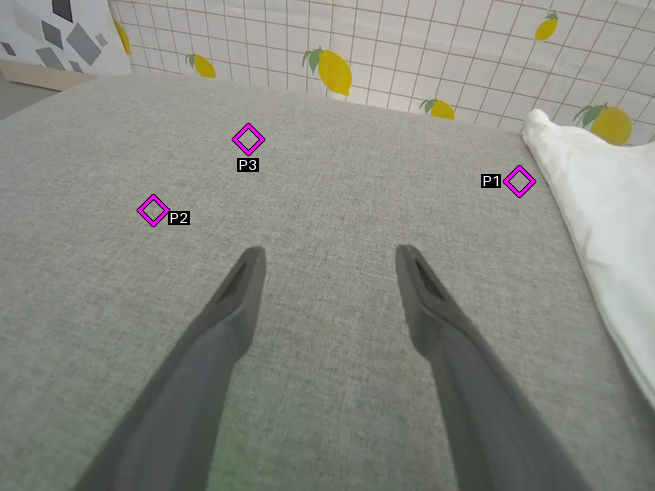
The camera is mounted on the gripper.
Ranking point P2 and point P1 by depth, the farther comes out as point P1.
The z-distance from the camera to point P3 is 9 in.
